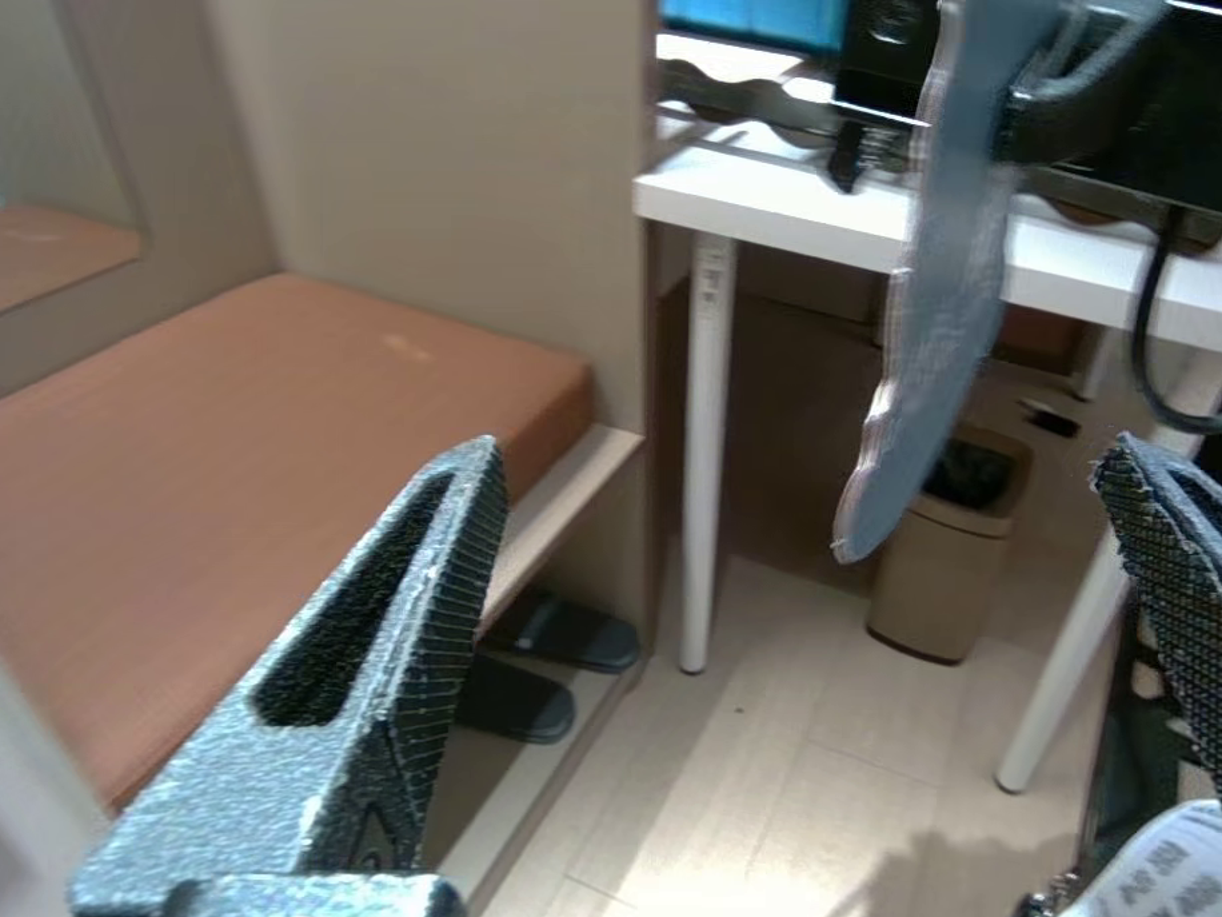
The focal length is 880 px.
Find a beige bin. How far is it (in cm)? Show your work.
Location: (945, 586)
Endpoints: (913, 654), (988, 430)
Apparent size = √((988 − 913)² + (654 − 430)²) = 236 px
Real size ≈ 34.8 cm
Distance = focal length × real size / apparent size = 880 × 34.8 / 236 = 129.8 cm
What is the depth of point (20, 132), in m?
0.85
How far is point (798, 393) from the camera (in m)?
1.83
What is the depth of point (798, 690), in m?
1.24
